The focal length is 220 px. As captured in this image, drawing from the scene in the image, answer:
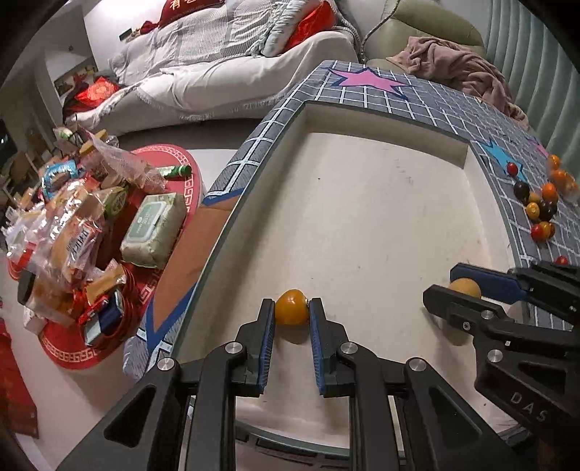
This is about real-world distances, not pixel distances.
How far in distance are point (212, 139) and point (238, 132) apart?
0.164 meters

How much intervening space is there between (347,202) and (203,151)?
124.2cm

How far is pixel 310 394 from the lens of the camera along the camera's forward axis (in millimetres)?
104

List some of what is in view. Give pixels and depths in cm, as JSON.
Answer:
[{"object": "shallow cream tray", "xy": [363, 217], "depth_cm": 16.3}, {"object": "desk", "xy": [428, 98], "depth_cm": 32.8}, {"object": "small orange tomato", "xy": [292, 306], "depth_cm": 11.5}, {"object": "white-covered sofa", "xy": [232, 69], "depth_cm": 81.3}]

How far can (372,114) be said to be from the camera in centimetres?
21.0

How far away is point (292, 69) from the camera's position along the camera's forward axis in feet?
2.419

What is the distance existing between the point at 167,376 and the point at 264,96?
1.128 metres

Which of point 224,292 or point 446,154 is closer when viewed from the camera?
point 224,292

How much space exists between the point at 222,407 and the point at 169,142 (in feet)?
5.384

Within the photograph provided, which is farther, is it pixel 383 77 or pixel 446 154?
pixel 383 77

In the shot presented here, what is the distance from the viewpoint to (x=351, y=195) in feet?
0.577

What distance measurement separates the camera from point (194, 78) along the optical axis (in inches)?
34.13

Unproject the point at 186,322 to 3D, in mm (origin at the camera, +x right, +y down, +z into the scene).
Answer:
(-57, 40, 105)

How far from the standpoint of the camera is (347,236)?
0.510 ft

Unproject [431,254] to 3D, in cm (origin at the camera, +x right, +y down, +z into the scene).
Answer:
(10.4, 0.5, 14.4)

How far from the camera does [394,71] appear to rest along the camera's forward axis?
434mm

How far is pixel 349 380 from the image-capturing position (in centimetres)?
6.6

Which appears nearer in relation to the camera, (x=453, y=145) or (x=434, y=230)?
(x=434, y=230)
